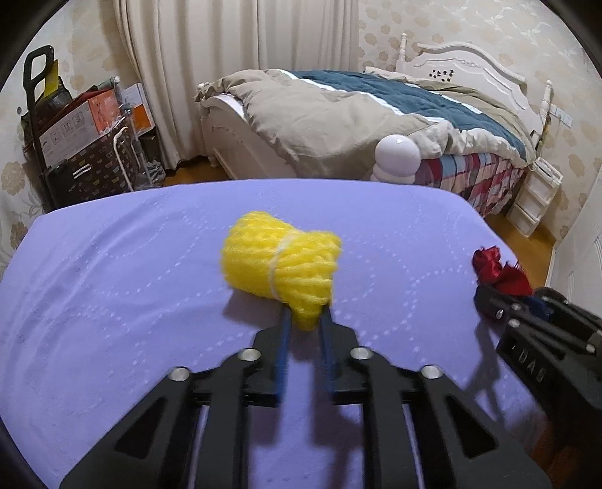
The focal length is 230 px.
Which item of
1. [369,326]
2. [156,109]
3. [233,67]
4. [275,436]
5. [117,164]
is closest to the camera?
[275,436]

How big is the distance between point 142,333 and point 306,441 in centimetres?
12.5

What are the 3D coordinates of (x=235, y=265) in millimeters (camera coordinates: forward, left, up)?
(123, 38, -7)

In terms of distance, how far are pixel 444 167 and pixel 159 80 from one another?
174.3cm

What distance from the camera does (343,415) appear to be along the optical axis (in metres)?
0.097

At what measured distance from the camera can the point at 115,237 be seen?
0.184m

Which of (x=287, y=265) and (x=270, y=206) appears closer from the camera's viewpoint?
(x=287, y=265)

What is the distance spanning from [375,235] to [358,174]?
15.3 centimetres

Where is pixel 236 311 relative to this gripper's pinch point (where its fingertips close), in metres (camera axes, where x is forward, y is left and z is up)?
(0.010, 0.043, -0.003)

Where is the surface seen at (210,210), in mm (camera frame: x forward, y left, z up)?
(210, 91, 42)

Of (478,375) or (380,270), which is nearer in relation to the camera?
(478,375)

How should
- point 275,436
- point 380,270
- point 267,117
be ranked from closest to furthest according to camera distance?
1. point 275,436
2. point 380,270
3. point 267,117

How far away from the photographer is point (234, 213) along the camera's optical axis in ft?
0.675

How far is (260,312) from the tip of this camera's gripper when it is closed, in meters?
0.029

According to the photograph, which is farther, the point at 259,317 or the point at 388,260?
the point at 388,260

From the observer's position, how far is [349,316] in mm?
137

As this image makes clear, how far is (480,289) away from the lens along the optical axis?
133 millimetres

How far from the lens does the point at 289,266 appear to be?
0.372ft

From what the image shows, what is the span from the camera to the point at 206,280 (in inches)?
6.13

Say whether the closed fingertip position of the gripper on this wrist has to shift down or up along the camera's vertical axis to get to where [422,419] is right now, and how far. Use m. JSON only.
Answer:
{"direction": "down", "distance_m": 0.018}

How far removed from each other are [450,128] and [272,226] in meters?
0.409

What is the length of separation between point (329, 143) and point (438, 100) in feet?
3.357

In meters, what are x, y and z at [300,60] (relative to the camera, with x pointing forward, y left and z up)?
(1.457, 0.032, 1.644)

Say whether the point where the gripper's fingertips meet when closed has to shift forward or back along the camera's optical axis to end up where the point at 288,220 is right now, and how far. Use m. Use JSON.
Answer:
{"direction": "forward", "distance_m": 0.068}

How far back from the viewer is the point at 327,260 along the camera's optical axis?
115 mm

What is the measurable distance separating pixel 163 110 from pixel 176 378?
1.815 meters

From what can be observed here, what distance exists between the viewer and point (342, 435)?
8.9 centimetres
